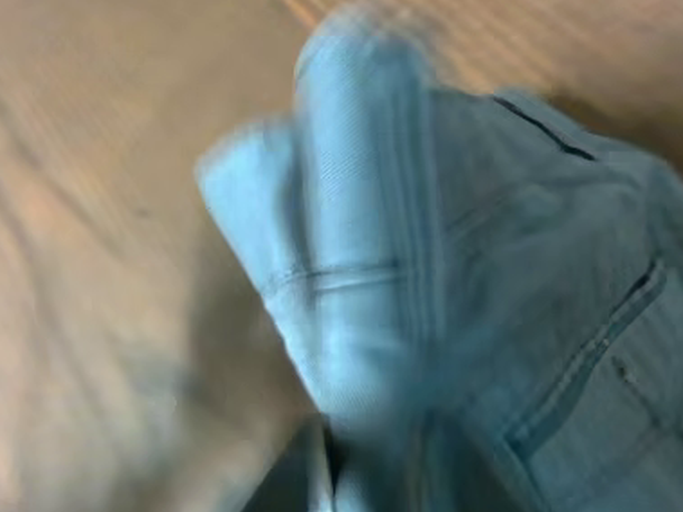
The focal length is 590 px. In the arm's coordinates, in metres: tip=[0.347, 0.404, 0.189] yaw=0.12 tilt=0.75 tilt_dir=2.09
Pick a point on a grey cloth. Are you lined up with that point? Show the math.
Grey cloth: at (541, 318)
Spot straight below the gripper: (371, 457)
Gap right in the image ≈ 0.016 m
Gap up in the image ≈ 0.040 m
Image right, in the arm's axes = (cos(yaw), sin(yaw)) = (cos(0.12), sin(0.12)) = (0.993, 0.120)
Image up, in the arm's axes = (-sin(yaw), cos(yaw)) = (-0.120, 0.993)
Move = gap right × image right + gap up × image up = 0.016 × (0.993, 0.120) + 0.040 × (-0.120, 0.993) = (0.011, 0.042) m
New position = tip + move = (0.347, 0.404) + (0.011, 0.042) = (0.358, 0.446) m
Length of the move = √(0.011² + 0.042²) = 0.043 m
Lined up (within 0.02 m)? 0.043 ≥ 0.02, so no
